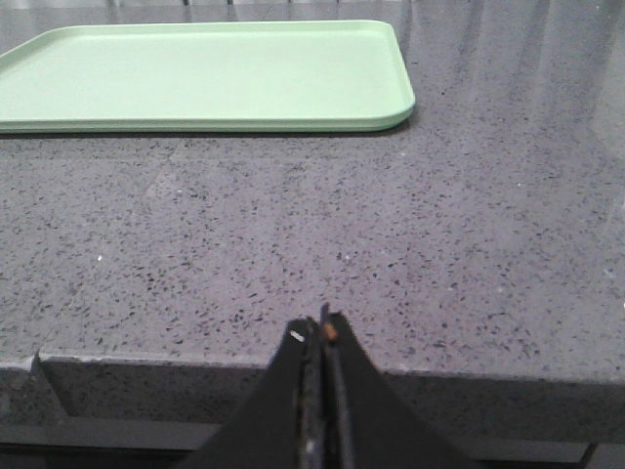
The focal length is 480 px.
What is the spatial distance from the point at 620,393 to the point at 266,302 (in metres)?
0.131

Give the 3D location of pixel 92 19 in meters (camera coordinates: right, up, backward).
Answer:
(-0.288, 0.271, -0.644)

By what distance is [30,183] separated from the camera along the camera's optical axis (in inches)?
11.22

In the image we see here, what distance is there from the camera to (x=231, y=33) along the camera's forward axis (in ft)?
1.752

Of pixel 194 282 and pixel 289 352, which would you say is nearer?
pixel 289 352

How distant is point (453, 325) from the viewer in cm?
18.4

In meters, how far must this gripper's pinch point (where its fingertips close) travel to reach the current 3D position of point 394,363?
0.063

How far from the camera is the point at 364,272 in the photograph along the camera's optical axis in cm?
21.1

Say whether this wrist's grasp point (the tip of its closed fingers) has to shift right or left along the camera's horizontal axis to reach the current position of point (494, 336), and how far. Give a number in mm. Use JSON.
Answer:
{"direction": "right", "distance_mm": 66}

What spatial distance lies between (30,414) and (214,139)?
196mm

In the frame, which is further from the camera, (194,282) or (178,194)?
(178,194)

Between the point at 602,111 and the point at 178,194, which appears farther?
the point at 602,111

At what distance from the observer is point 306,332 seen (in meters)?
0.103

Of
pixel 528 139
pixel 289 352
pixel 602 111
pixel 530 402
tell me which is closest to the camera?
pixel 289 352

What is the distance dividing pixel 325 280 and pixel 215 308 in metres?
0.048

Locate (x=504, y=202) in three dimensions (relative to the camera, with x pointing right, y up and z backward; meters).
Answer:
(0.101, 0.011, -0.251)

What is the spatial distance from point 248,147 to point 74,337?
0.549 ft

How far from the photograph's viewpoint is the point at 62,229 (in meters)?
0.245

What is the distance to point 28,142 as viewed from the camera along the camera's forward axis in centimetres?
33.2

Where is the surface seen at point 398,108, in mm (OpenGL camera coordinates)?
(64, 82, -346)

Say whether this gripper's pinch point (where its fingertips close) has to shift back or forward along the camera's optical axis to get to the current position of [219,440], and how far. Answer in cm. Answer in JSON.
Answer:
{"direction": "back", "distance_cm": 4.8}

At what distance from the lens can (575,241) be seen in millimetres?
222

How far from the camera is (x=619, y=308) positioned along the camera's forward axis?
188 millimetres

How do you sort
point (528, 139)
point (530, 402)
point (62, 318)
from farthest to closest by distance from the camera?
point (528, 139) → point (62, 318) → point (530, 402)

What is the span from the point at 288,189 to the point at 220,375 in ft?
0.399

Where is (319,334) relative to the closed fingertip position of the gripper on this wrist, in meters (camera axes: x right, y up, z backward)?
(-0.001, 0.008, 0.014)
